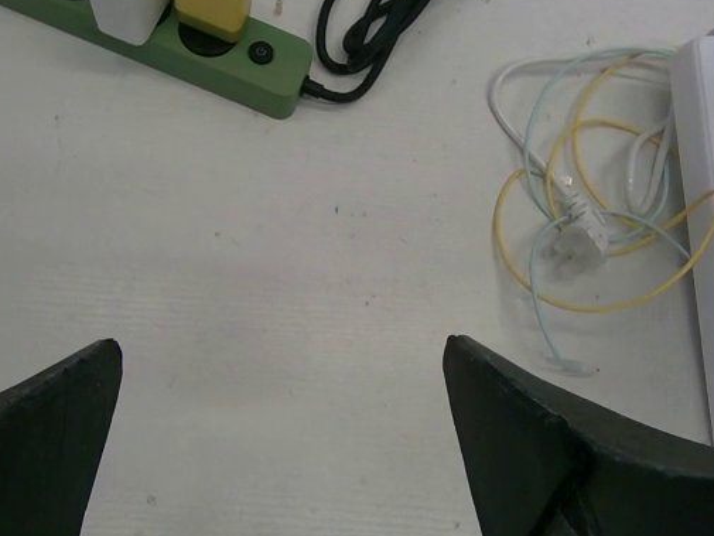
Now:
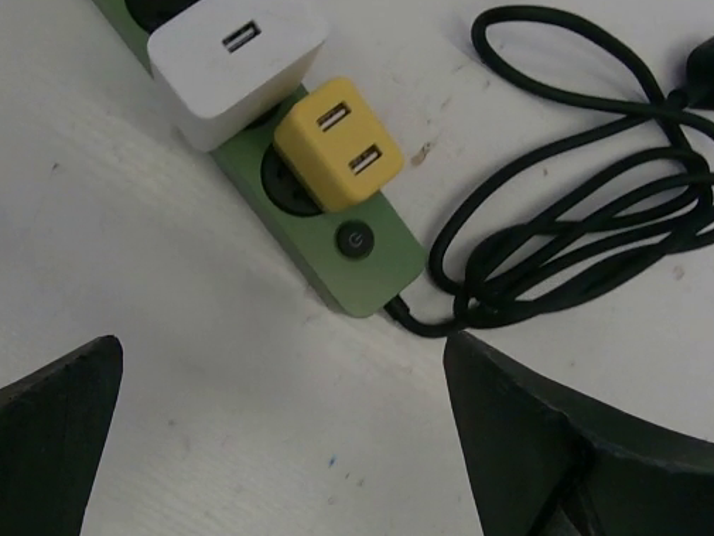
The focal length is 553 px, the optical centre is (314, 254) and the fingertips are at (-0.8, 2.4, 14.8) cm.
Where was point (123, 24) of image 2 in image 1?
[52, 11]
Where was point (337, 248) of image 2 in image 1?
[253, 61]
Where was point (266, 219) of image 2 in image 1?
[203, 78]
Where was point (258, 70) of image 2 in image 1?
out of view
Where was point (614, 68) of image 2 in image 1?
out of view
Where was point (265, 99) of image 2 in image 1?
out of view
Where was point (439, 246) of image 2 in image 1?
[319, 42]
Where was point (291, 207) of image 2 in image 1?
[212, 52]
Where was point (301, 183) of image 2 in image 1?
[207, 30]
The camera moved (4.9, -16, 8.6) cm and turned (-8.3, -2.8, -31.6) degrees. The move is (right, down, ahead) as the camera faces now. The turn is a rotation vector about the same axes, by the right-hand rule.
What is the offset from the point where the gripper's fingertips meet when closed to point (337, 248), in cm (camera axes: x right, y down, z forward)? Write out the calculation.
In image 1: (253, 61)
Lens distortion: small
Corrected for the turn = (253, 61) rotated by (8.3, 2.8, 31.6) degrees = (416, -27)
Parallax in y = -27 - 248 = -275 px
Pixels from centre = -27 - 254 = -281 px
Depth = (focal length · move down - pixels from centre · move ahead) / parallax = (553 · (-16) - (-281) · 8.6) / (-275) = (-8848 - (-2416.6)) / (-275) = -6431.4 / (-275) = 23.4 cm
Right of the camera = (x - centre x) · depth / focal length = (337 - 314) · 23.4 / 553 = 1.0 cm
Down from the camera = (y - centre y) · depth / focal length = (248 - 254) · 23.4 / 553 = -0.3 cm
Offset = (right, down, depth) - fingertips = (1.0, -0.3, 23.4) - (-0.8, 2.4, 14.8) = (1.8, -2.7, 8.6) cm
Between the fingers? no
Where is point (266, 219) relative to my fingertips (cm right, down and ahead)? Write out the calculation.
In image 1: (203, 78)
Lens distortion: small
Corrected for the turn = (203, 78) rotated by (8.3, 2.8, 31.6) degrees = (361, -38)
Parallax in y = -38 - 219 = -257 px
Pixels from centre = -38 - 254 = -292 px
Depth = (focal length · move down - pixels from centre · move ahead) / parallax = (553 · (-16) - (-292) · 8.6) / (-257) = (-8848 - (-2511.2)) / (-257) = -6336.8 / (-257) = 24.7 cm
Right of the camera = (x - centre x) · depth / focal length = (266 - 314) · 24.7 / 553 = -2.1 cm
Down from the camera = (y - centre y) · depth / focal length = (219 - 254) · 24.7 / 553 = -1.6 cm
Offset = (right, down, depth) - fingertips = (-2.1, -1.6, 24.7) - (-0.8, 2.4, 14.8) = (-1.3, -4.0, 9.9) cm
Between the fingers? no
